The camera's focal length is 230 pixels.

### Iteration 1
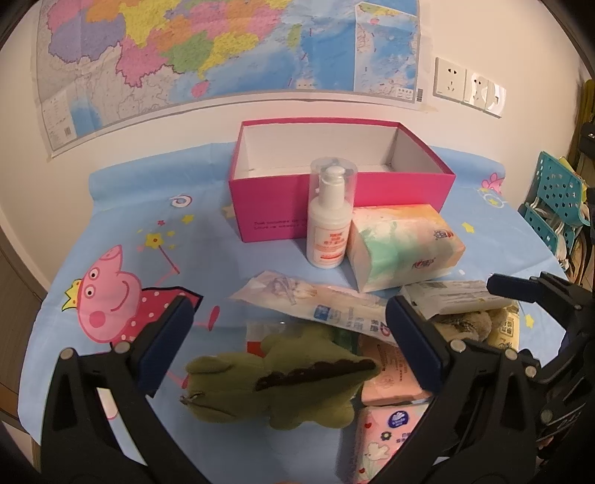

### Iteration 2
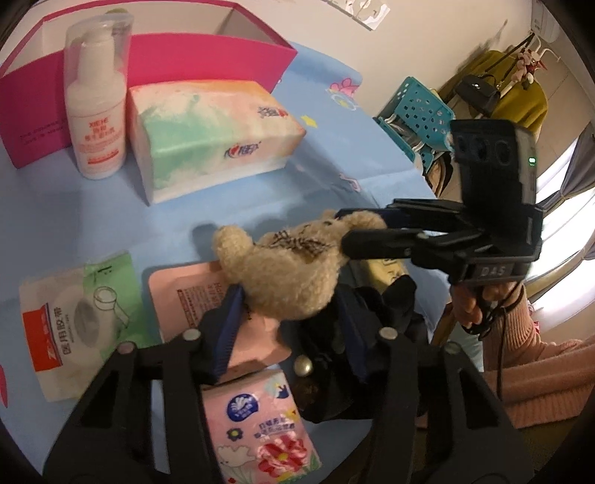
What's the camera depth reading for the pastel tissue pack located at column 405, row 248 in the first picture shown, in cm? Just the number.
19.7

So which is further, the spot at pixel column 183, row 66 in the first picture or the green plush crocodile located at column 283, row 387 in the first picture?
spot at pixel column 183, row 66 in the first picture

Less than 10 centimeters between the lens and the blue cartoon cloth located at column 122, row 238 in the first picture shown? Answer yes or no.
No.

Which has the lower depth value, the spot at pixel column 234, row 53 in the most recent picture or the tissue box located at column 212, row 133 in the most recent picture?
tissue box located at column 212, row 133 in the most recent picture

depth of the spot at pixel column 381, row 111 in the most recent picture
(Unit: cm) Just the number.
74.4

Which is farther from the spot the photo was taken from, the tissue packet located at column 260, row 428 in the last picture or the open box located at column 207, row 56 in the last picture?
open box

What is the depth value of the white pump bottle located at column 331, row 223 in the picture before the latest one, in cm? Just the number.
21.1

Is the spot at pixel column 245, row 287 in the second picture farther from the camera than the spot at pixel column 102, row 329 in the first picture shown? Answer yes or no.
No.

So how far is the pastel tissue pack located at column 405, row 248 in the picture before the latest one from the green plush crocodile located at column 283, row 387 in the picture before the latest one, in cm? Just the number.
16.2

